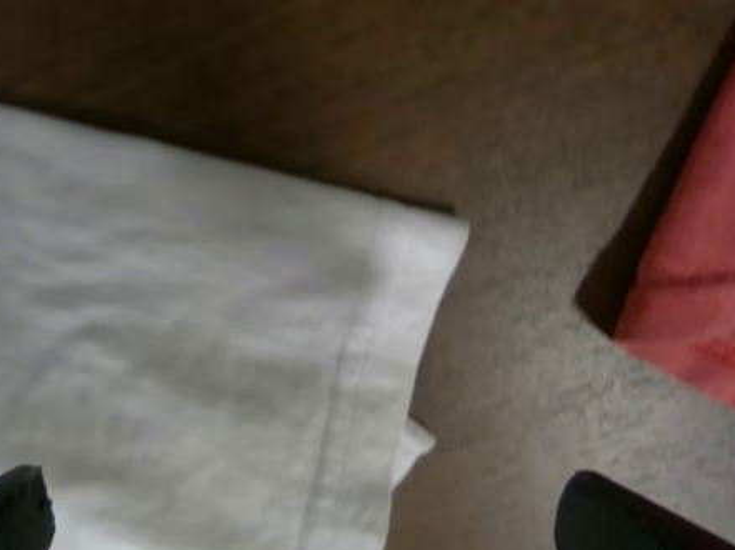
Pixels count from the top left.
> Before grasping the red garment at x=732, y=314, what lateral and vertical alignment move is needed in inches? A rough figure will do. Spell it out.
Right four inches and up one inch.
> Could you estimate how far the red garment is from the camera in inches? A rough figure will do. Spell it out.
Five inches.
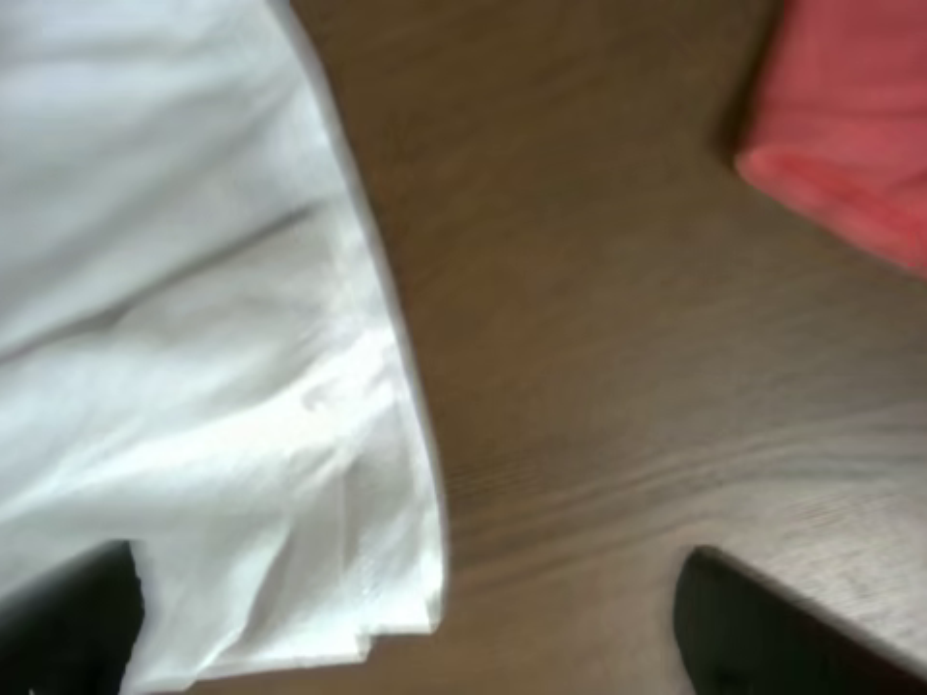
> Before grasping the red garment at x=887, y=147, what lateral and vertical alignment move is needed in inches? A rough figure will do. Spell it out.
Right six inches and up two inches.
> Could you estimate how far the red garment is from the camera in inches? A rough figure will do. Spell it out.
Seven inches.
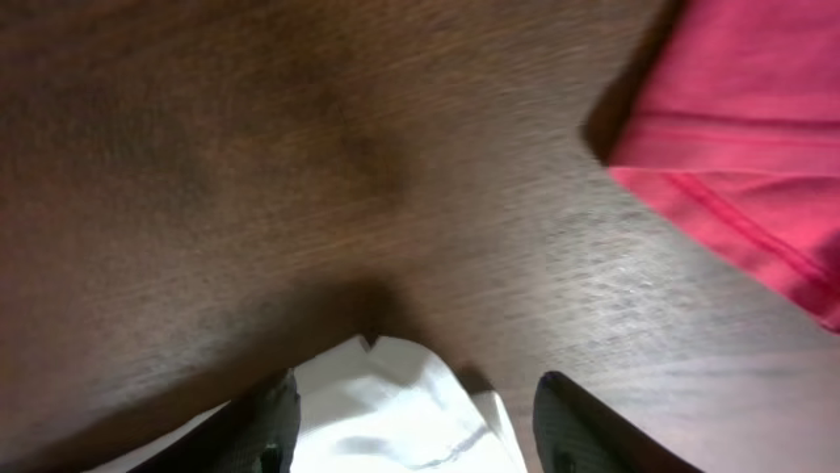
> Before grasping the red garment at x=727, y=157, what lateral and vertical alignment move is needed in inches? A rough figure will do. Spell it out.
Right four inches and up two inches.
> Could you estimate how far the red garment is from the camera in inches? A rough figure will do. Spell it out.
Five inches.
